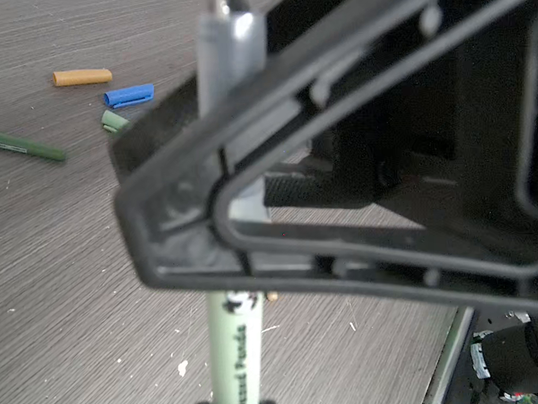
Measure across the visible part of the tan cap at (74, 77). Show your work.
Real size ~ 5.9 cm
Opposite edges: (52, 79), (112, 75)
Size in the image = sqrt((112 - 52)**2 + (79 - 75)**2) = 60 px
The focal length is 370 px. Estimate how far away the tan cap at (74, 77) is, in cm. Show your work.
Distance from the camera = focal length * real size / size in the image = 370 * 5.9 / 60 = 36.4 cm
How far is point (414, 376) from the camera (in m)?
0.379
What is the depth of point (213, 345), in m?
0.075
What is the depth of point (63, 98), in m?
0.369
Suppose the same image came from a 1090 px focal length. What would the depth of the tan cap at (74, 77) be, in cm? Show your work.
Distance from the camera = focal length * real size / size in the image = 1090 * 5.9 / 60 = 107.2 cm
